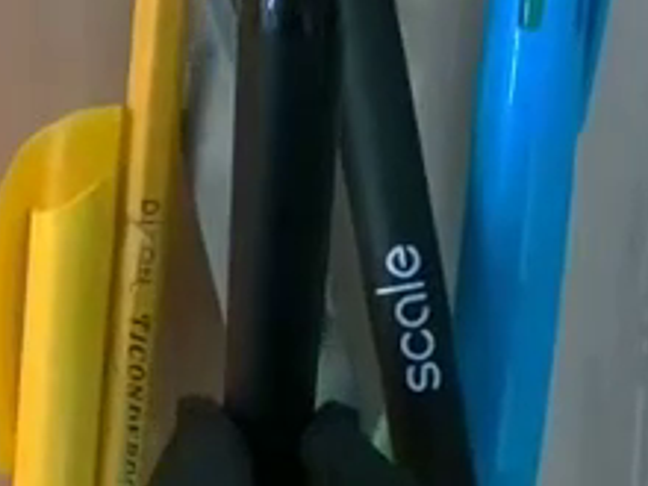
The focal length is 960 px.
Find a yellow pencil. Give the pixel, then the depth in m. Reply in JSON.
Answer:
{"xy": [151, 81], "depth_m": 0.121}

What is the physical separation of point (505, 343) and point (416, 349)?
0.02 meters

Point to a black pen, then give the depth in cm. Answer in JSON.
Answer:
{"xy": [272, 169], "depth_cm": 8.9}

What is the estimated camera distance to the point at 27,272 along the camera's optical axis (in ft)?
0.41

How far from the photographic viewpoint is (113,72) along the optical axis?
0.418 feet

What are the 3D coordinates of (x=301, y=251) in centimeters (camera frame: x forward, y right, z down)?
(9.1, -0.2, 0.1)

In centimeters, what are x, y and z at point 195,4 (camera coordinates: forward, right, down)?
(12.4, -1.7, -3.1)

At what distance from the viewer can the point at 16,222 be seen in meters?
0.12

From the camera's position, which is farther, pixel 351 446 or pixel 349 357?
pixel 349 357

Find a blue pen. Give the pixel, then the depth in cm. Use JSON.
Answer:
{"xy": [540, 139], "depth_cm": 12.7}

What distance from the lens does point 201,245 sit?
0.422 feet

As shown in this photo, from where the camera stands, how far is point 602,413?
0.15 metres

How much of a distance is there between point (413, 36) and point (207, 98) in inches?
1.15

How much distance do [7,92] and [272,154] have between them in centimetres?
5.5

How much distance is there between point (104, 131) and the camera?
4.75 inches

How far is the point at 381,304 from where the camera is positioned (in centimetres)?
12.0

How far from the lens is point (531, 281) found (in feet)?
0.42

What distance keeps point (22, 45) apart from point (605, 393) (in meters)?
0.10
